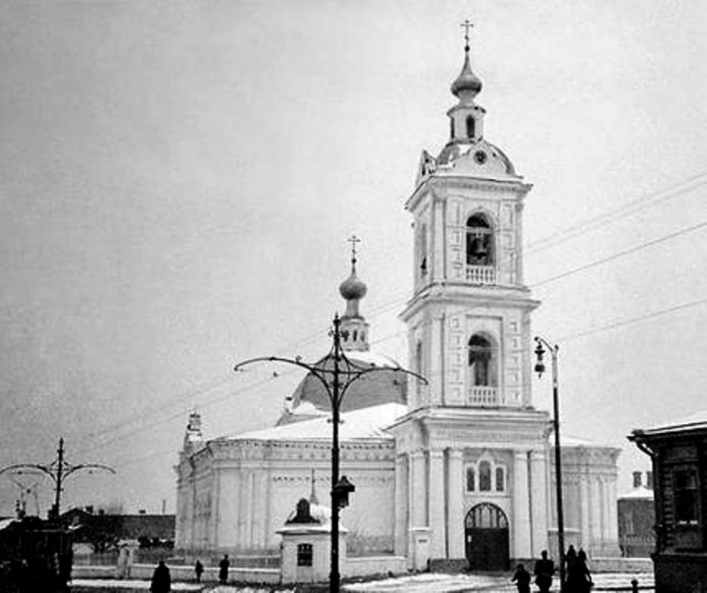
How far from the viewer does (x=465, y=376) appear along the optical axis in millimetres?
53125

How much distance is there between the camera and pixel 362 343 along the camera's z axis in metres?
79.3

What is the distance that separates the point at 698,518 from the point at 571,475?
29.0 meters

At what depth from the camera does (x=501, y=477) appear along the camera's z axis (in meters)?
52.5

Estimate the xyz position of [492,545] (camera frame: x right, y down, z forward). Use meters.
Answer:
(6.19, 11.06, 51.84)

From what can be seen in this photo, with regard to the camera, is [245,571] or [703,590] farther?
[245,571]

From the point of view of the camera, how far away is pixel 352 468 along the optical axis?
57625mm

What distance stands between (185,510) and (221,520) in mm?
15165

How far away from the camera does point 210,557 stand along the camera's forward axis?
2256 inches

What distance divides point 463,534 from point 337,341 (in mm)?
22506

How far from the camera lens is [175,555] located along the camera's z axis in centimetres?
6097

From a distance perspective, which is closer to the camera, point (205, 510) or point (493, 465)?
point (493, 465)

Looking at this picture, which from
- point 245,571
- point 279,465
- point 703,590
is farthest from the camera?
point 279,465

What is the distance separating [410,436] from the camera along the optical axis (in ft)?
177

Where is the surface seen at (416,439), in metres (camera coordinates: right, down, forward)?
(2.83, 6.43, 52.66)

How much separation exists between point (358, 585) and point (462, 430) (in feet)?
38.5

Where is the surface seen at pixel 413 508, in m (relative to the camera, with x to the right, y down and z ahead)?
(2.67, 9.38, 51.72)

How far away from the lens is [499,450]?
52.2 m

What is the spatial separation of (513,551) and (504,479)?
10.5ft

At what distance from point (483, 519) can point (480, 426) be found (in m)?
4.22

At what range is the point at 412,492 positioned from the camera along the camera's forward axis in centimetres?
5197

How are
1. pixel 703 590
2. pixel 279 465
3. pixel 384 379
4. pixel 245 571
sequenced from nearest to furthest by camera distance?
pixel 703 590 < pixel 245 571 < pixel 279 465 < pixel 384 379
